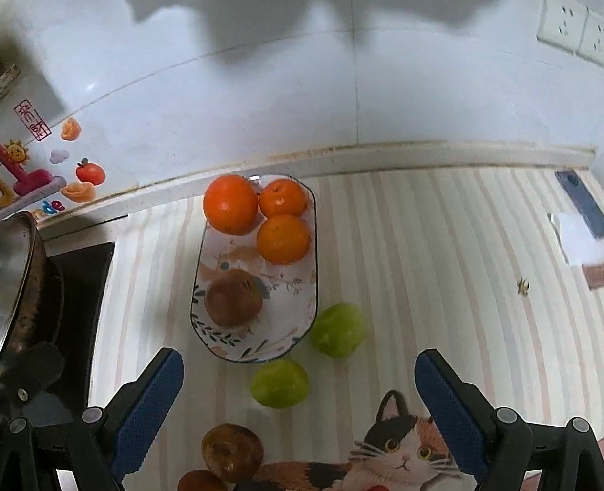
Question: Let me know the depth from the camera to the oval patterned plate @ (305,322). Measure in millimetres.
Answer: 327

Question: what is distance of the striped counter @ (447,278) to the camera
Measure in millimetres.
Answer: 353

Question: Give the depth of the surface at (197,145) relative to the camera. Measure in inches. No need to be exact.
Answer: 16

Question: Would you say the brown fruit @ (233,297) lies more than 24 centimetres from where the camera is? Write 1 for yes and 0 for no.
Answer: 1

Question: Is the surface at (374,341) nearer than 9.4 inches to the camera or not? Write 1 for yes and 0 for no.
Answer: 0

